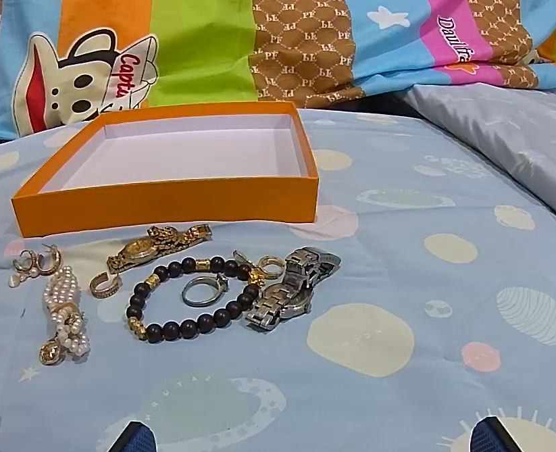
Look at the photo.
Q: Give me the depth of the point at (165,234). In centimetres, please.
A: Around 24.1 centimetres
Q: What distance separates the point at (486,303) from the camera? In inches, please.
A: Around 8.0 inches
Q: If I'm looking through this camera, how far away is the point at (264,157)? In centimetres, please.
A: Around 37.0 centimetres
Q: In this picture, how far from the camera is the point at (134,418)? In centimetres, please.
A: Around 14.4 centimetres
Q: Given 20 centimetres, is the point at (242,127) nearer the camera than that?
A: No
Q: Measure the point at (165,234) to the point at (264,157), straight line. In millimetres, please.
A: Around 154 millimetres
